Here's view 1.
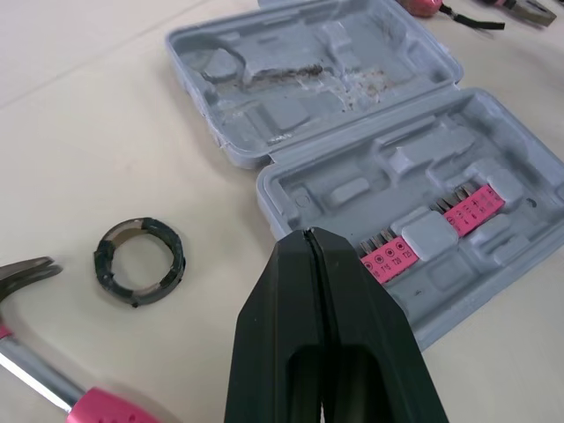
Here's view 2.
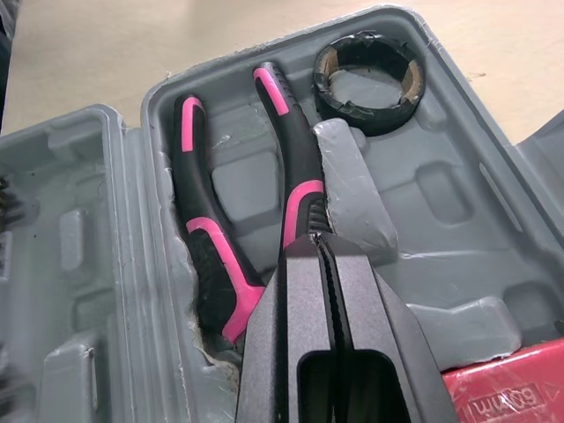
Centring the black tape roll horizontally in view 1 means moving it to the right.
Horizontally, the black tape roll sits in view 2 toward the right.
